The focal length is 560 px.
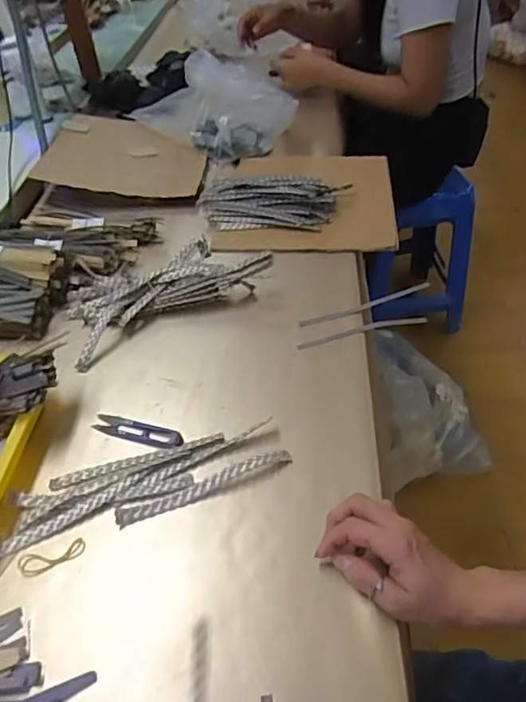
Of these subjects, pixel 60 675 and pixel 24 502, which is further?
pixel 24 502

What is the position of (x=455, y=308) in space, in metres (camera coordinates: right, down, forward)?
(0.552, -0.122, 1.591)

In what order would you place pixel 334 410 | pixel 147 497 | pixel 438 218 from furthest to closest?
pixel 438 218, pixel 334 410, pixel 147 497

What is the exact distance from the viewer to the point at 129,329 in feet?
2.26

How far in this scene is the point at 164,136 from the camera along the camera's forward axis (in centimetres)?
101.5

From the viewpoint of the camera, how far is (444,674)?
49.5cm

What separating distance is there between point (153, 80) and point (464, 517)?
120.1 centimetres

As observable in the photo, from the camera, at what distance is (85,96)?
1.15 metres

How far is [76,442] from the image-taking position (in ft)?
1.88

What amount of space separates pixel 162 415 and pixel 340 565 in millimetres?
239

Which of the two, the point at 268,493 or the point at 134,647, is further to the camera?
the point at 268,493

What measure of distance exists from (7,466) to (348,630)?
1.097 ft

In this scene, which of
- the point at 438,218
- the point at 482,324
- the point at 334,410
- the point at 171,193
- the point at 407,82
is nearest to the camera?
the point at 334,410

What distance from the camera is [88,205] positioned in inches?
34.60

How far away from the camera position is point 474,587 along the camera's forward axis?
1.422 feet

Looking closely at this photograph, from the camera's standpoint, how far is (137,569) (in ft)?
1.53

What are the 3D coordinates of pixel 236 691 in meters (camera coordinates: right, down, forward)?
(-0.019, 0.246, 0.401)

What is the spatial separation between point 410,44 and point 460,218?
1.603ft

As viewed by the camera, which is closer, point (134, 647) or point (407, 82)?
point (134, 647)

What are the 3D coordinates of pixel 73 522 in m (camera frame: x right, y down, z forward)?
(-0.170, 0.154, 0.499)

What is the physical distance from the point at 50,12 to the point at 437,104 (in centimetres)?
125.0

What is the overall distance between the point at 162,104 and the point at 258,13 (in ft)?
1.11

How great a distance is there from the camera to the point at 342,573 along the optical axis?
0.45m
